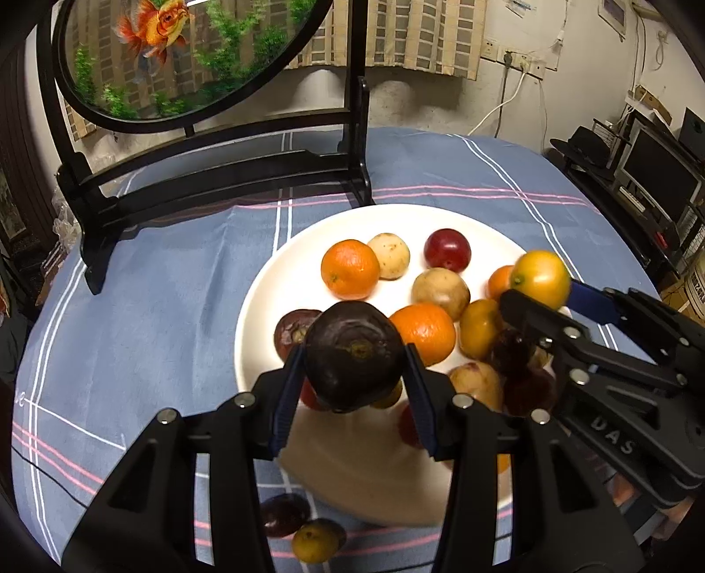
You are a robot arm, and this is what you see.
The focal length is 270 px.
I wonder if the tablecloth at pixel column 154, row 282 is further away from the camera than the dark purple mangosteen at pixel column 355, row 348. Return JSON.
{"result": true}
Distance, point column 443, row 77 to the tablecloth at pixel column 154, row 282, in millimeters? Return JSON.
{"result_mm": 987}
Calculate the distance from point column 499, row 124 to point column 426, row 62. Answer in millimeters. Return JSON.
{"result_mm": 470}
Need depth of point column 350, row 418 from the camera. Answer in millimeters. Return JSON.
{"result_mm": 155}
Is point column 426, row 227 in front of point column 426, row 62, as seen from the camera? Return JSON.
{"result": true}
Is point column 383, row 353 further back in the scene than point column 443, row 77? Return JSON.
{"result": false}
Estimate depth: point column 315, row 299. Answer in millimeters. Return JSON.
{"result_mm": 207}
